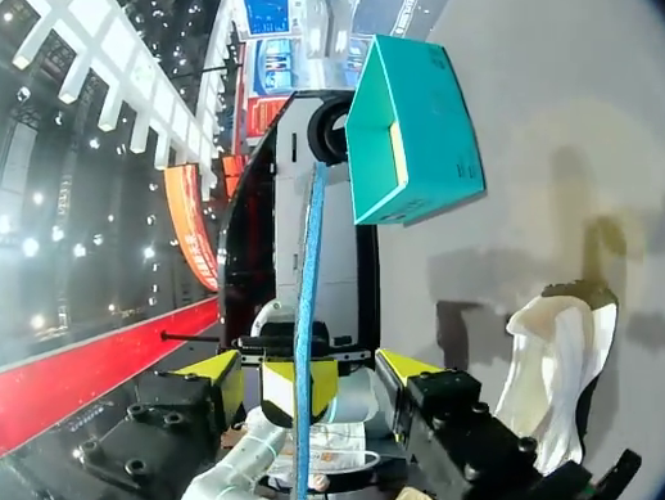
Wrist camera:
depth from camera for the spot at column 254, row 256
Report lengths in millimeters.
2665 mm

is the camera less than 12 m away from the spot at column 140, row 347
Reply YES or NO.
YES

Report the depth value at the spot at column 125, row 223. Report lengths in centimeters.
503.0 cm

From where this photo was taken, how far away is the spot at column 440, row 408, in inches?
2.9 in

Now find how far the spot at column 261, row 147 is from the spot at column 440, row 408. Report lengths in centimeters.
289.7 cm

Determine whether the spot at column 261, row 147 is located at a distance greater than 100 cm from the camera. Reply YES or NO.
YES

